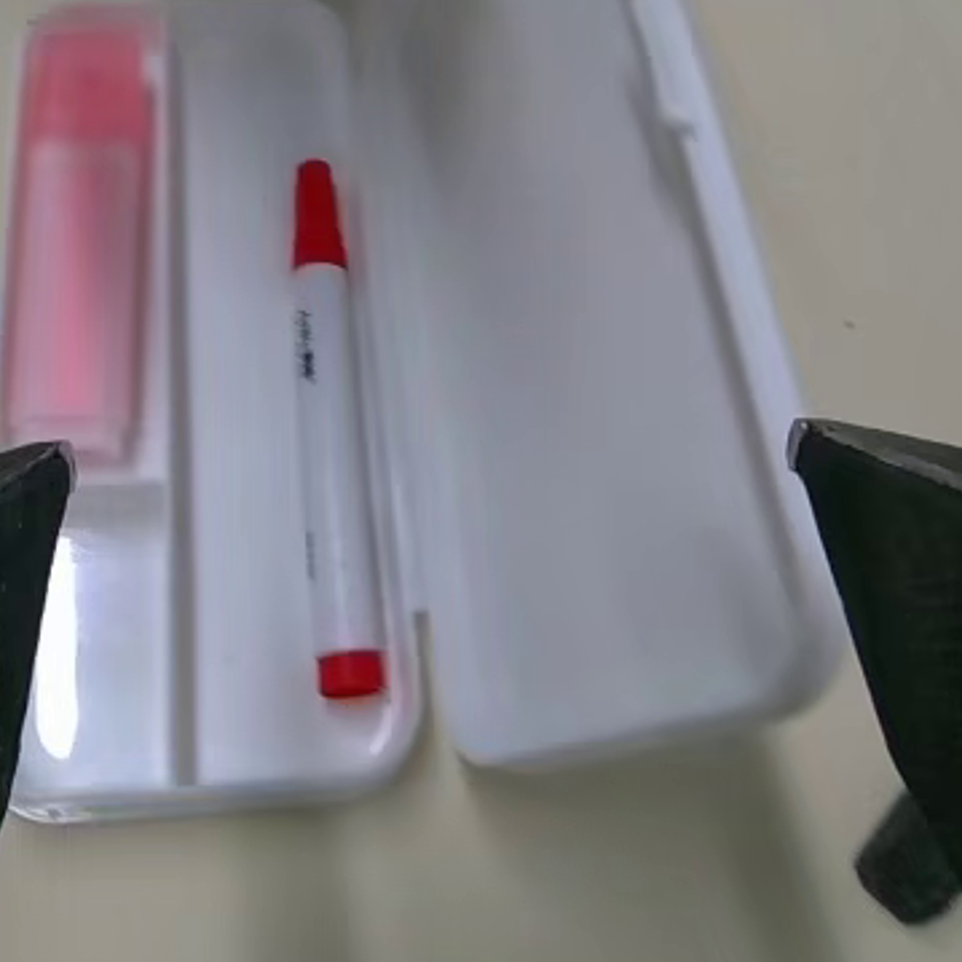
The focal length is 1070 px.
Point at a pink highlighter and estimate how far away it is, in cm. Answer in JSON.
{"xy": [76, 277], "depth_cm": 24.8}
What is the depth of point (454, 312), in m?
0.230
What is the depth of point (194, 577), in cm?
22.2
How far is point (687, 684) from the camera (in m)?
0.155
